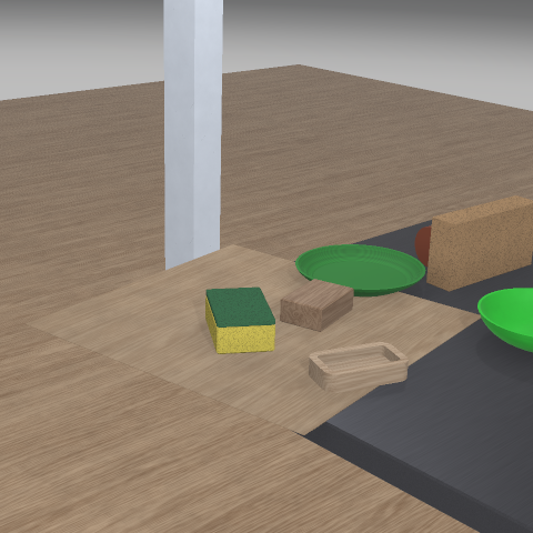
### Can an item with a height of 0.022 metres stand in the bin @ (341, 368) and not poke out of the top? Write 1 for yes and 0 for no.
0

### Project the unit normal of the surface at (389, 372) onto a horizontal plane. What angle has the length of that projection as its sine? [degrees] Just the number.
89

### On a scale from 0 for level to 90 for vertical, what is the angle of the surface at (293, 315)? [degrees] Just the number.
90

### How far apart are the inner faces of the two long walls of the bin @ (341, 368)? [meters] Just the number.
0.039

